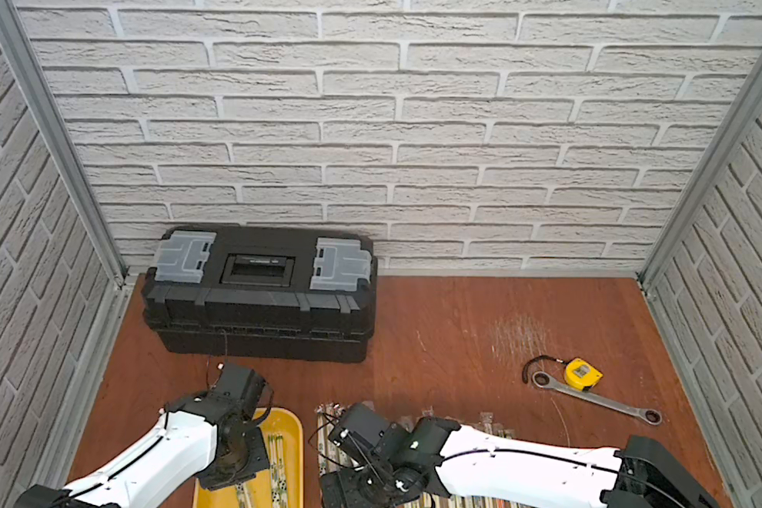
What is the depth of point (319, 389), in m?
1.049
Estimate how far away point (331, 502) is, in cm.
75.6
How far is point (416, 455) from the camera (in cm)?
61.1
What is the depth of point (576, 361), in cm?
106.6
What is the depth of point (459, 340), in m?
1.126
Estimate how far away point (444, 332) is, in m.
1.139
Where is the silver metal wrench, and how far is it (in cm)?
(545, 381), 105.3 cm
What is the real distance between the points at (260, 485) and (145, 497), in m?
0.444
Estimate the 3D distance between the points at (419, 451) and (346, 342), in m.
0.397
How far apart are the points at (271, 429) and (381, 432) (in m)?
0.346
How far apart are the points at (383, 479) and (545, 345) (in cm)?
56.2
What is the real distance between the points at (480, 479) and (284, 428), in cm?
46.5
